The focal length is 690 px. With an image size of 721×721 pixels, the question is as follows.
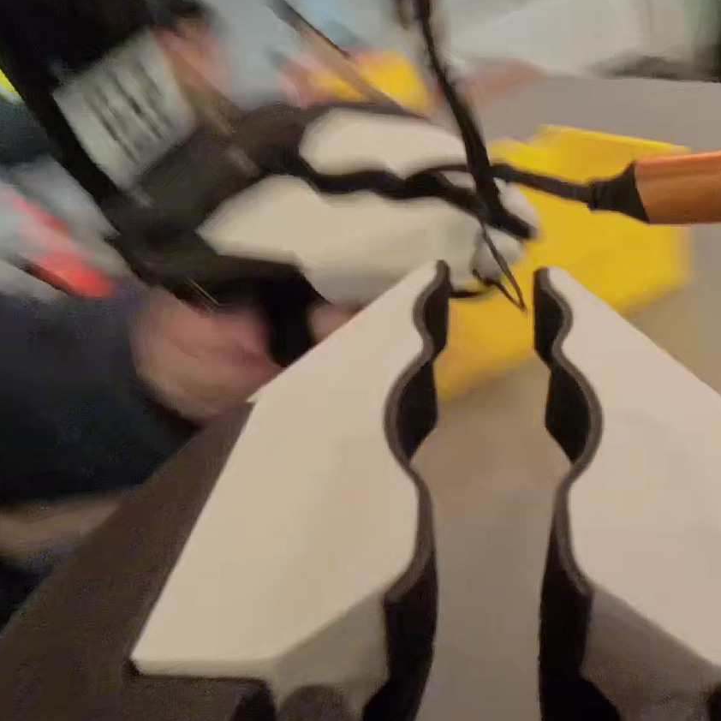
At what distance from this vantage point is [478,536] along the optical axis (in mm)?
342

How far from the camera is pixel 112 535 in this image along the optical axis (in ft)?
0.271

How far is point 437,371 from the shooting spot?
469 mm

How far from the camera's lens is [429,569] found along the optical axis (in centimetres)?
7.5

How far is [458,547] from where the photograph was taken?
13.43 inches

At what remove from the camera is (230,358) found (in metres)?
0.264

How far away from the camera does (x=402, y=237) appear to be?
0.168 metres

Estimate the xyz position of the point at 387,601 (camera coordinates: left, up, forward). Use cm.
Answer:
(-0.3, -2.4, 7.0)

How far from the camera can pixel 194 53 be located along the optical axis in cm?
379.5

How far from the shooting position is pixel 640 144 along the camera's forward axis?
0.471 meters
